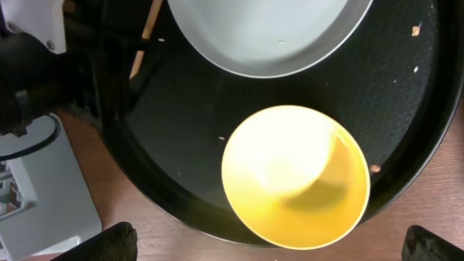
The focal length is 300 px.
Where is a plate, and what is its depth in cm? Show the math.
Pixel: (271, 8)
Endpoints: (175, 20), (360, 20)
Size in pixels = 360 - 175 = 185 px
Real size ≈ 15.9 cm
Depth = focal length · real size / size in pixels = 300 · 15.9 / 185 = 25.8 cm
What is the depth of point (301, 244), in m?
0.26
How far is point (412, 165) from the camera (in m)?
0.24
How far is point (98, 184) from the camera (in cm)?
38.3
